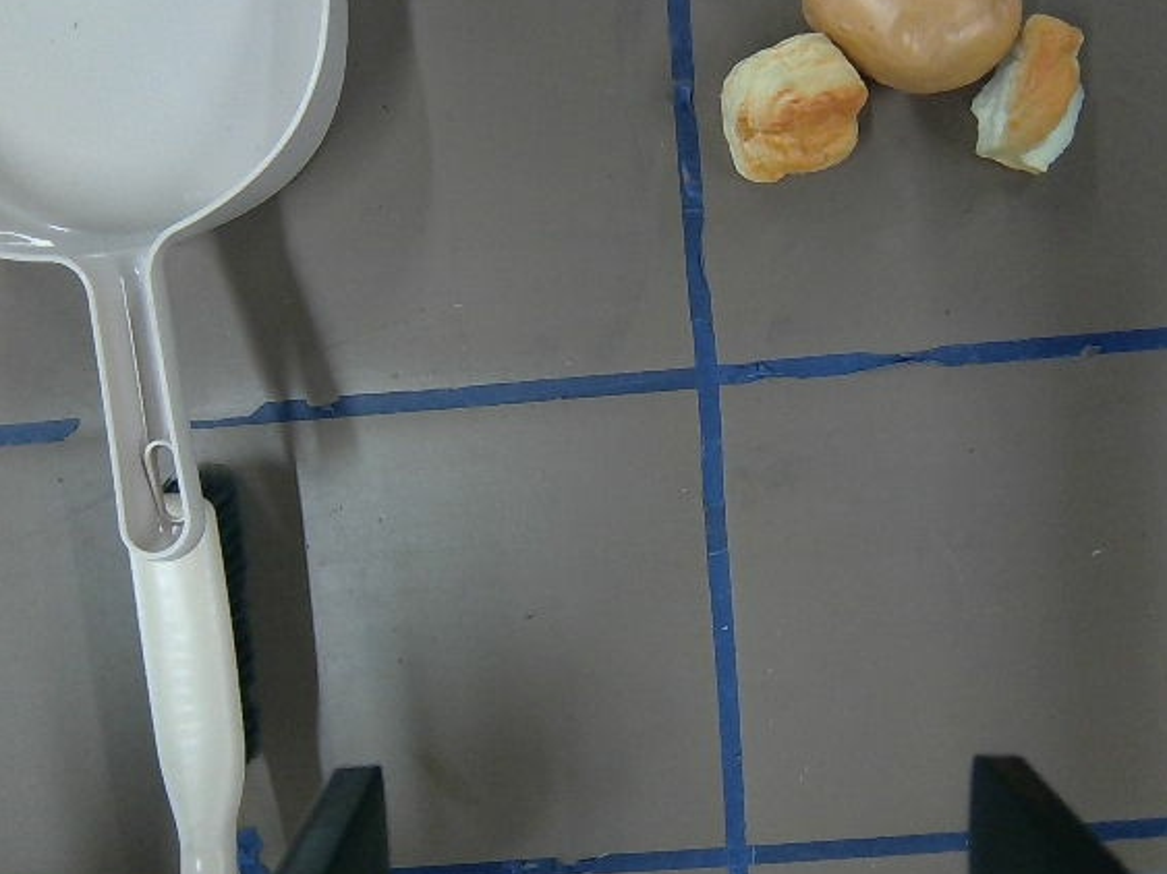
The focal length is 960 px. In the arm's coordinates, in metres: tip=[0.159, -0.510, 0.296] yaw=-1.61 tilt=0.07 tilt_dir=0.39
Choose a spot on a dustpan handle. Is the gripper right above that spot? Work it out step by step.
Dustpan handle: pixel (127, 286)
Going straight down, the gripper lands at: (645, 527)
Error right in the image ≈ -0.211 m
Error up in the image ≈ 0.113 m
Image right, in the arm's axes = (cos(yaw), sin(yaw)) = (cos(-1.61), sin(-1.61)) = (-0.039, -0.999)
Image up, in the arm's axes = (-sin(yaw), cos(yaw)) = (0.999, -0.039)
Move = error right × image right + error up × image up = -0.211 × (-0.039, -0.999) + 0.113 × (0.999, -0.039) = (0.121, 0.206) m
Goal = tip + move = (0.159, -0.510) + (0.121, 0.206) = (0.280, -0.304) m
Length of the move = √(0.121² + 0.206²) = 0.239 m
Lined up (within 0.02 m)? 0.239 ≥ 0.02, so no
